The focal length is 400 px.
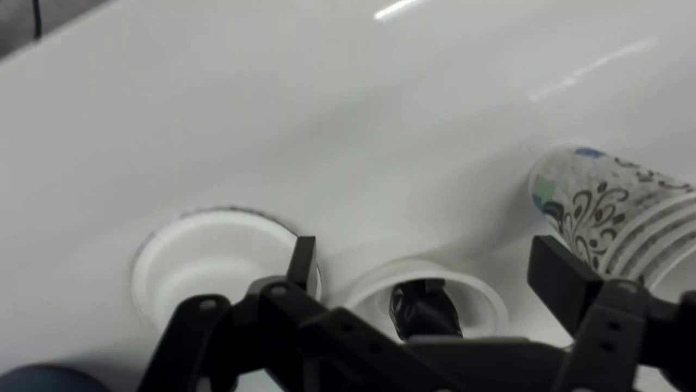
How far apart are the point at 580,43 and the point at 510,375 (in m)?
0.270

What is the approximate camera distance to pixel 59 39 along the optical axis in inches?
9.50

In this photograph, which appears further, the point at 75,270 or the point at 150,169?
the point at 75,270

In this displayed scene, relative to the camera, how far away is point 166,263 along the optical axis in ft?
1.043

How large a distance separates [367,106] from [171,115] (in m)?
0.133

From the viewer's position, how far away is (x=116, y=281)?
0.329 metres

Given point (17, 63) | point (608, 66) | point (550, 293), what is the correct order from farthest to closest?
point (608, 66), point (17, 63), point (550, 293)

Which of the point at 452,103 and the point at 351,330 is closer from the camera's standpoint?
the point at 351,330

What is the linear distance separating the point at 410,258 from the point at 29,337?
34.0 cm

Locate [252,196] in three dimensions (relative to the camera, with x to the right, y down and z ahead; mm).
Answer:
(-75, -1, 304)

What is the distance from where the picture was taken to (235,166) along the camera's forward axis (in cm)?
29.1

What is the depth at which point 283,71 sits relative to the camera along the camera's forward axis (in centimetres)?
26.3

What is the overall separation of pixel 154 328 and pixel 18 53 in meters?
0.236

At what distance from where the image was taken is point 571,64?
28.2 centimetres

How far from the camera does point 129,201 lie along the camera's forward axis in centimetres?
29.6

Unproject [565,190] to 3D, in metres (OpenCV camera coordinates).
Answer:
(0.142, -0.005, 0.264)

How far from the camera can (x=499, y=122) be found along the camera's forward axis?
0.297m

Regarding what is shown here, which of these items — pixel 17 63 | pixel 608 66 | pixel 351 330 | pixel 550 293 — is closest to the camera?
pixel 351 330

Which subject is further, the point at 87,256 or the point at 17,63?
the point at 87,256

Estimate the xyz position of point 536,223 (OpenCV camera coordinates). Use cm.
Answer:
(16.1, 2.2, 34.4)

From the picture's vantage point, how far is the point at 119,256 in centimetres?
31.7

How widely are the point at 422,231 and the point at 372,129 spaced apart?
0.102m

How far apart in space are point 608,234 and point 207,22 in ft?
0.855
